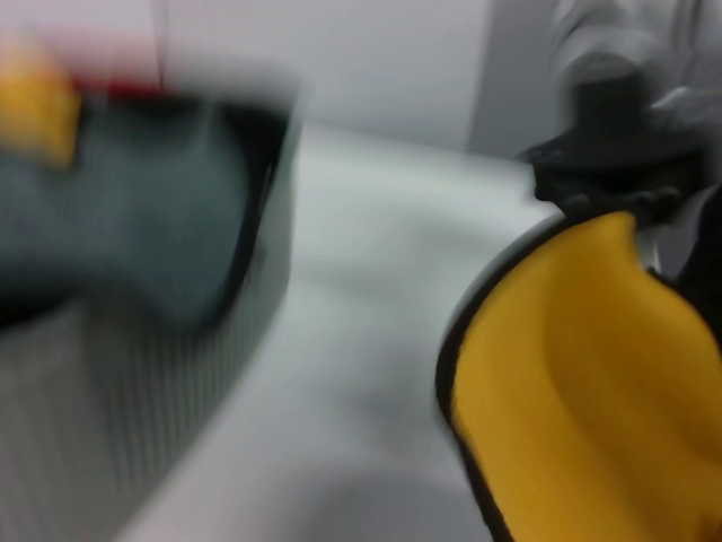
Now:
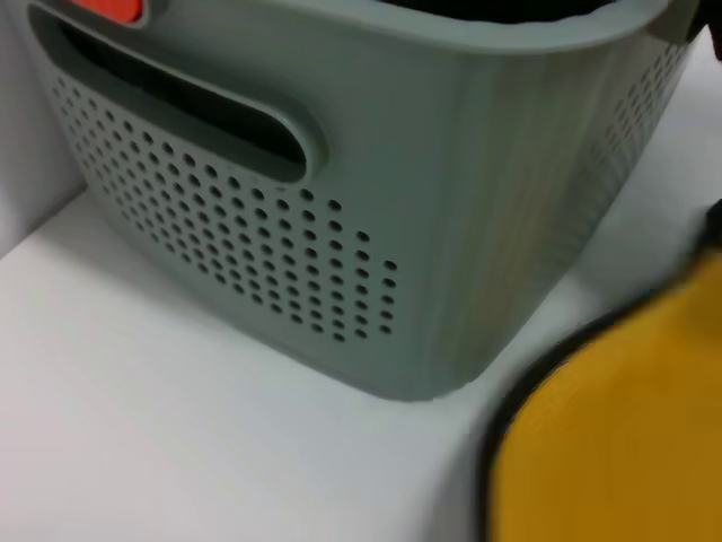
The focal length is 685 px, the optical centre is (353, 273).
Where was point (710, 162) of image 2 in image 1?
[322, 351]
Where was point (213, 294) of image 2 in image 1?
out of view
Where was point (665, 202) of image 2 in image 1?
[286, 389]
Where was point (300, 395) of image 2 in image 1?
out of view
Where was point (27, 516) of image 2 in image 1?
out of view
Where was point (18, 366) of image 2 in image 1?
out of view
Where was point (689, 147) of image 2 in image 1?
[308, 342]
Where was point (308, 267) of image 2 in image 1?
out of view
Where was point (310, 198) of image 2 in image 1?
out of view
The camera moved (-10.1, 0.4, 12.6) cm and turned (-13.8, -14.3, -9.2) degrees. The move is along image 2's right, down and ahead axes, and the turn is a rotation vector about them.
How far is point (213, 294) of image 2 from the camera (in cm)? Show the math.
In image 1: out of view, so can't triangulate
Estimated depth ≈ 32.4 cm
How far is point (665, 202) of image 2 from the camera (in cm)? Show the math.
In image 1: (286, 389)
Lens distortion: small
With the camera's turn undone = (286, 389) rotated by (13.8, 14.3, 9.2) degrees = (454, 225)
Shift in x = 454 − 665 = -211 px
Pixels from centre = 454 − 353 = 101 px
Depth = (focal length × move right − pixels from centre × move ahead) / shift = (685 × (-10.1) − 101 × 12.6) / (-211) = (-6918.5 − 1272.6) / (-211) = -8191.1 / (-211) = 38.8 cm
